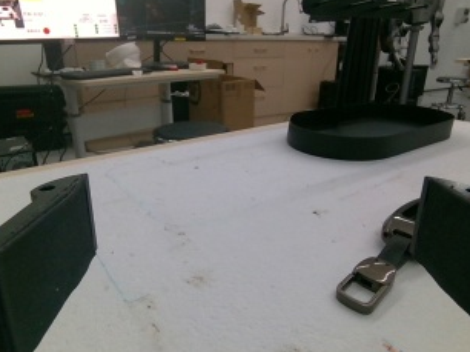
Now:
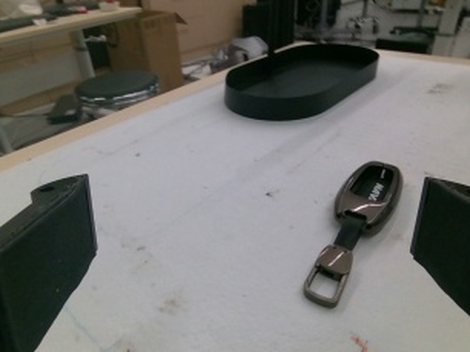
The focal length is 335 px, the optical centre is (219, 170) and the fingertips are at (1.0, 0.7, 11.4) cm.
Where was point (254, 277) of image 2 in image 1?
[286, 273]
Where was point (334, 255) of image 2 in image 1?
[372, 262]
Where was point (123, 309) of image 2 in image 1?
[153, 275]
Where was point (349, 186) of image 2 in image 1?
[401, 210]
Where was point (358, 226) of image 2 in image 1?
[405, 246]
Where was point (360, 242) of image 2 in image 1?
[407, 265]
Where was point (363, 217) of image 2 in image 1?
[410, 237]
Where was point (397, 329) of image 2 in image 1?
[440, 349]
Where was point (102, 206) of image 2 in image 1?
[154, 199]
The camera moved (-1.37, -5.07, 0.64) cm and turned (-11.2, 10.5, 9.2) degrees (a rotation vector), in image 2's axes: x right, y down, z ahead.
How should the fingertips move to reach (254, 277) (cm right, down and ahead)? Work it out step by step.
Match in image 1: (286, 273)
Lens distortion: small
Corrected for the turn = (286, 273) rotated by (11.2, -10.5, -9.2) degrees = (232, 197)
Disparity in y = 197 - 277 = -80 px
Pixels from centre = 197 - 170 = 27 px
Depth = (focal length × move down - pixels from centre × move ahead) / disparity = (335 × (-5.07) - 27 × 0.64) / (-80) = (-1698.45 - 17.28) / (-80) = -1715.73 / (-80) = 21.4 cm
Right of the camera = (x - centre x) × depth / focal length = (254 - 219) × 21.4 / 335 = 2.2 cm
Down from the camera = (y - centre y) × depth / focal length = (277 - 170) × 21.4 / 335 = 6.8 cm
From the fingertips = (right, down, depth) - fingertips = (2.2, 6.8, 21.4) - (1.0, 0.7, 11.4) = (1.2, 6.1, 10.0) cm
Between the fingers? no
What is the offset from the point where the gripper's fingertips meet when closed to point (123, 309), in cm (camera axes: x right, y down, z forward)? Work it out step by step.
Match in image 1: (153, 275)
Lens distortion: small
Corrected for the turn = (153, 275) rotated by (11.2, -10.5, -9.2) degrees = (104, 224)
Disparity in y = 224 - 309 = -85 px
Pixels from centre = 224 - 170 = 54 px
Depth = (focal length × move down - pixels from centre × move ahead) / disparity = (335 × (-5.07) - 54 × 0.64) / (-85) = (-1698.45 - 34.56) / (-85) = -1733.01 / (-85) = 20.4 cm
Right of the camera = (x - centre x) × depth / focal length = (123 - 219) × 20.4 / 335 = -5.8 cm
Down from the camera = (y - centre y) × depth / focal length = (309 - 170) × 20.4 / 335 = 8.5 cm
From the fingertips = (right, down, depth) - fingertips = (-5.8, 8.5, 20.4) - (1.0, 0.7, 11.4) = (-6.8, 7.8, 9.0) cm
Between the fingers? no
